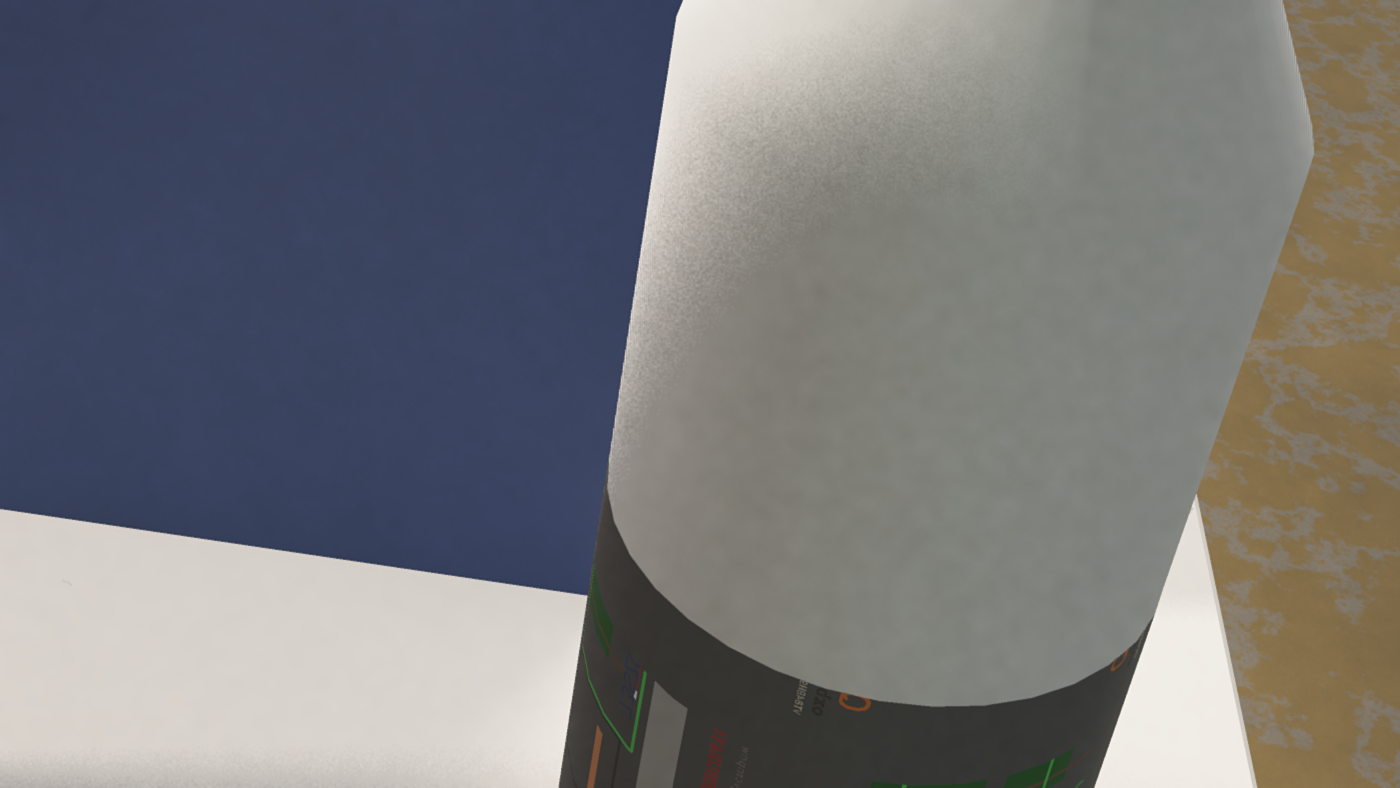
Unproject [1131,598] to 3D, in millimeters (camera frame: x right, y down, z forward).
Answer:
(62, 29, 336)

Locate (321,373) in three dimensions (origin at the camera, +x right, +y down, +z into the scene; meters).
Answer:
(-0.086, -0.005, 0.536)

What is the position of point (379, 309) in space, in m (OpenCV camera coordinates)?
(-0.071, -0.019, 0.524)

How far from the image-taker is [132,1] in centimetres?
48.2

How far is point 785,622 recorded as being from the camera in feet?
1.07

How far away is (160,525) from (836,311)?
1.015ft

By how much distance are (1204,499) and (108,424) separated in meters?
1.59

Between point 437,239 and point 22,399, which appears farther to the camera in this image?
point 22,399

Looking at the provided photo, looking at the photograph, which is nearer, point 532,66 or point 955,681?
point 955,681

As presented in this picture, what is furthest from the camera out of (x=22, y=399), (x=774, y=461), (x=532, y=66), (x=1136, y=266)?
(x=22, y=399)

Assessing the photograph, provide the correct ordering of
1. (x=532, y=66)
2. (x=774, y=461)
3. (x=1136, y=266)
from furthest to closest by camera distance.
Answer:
(x=532, y=66) → (x=774, y=461) → (x=1136, y=266)

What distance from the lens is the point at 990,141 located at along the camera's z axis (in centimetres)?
28.3

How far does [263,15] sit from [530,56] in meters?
0.06

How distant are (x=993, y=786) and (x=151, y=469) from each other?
27.5cm

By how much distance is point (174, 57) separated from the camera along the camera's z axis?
0.49 metres

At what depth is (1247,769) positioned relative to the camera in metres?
0.56

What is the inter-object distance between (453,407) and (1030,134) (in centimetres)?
27.6

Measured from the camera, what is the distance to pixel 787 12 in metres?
0.29

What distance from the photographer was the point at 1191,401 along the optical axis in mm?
314

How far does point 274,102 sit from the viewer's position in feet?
1.62

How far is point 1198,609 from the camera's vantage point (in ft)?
1.97

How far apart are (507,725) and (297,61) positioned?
0.512 ft
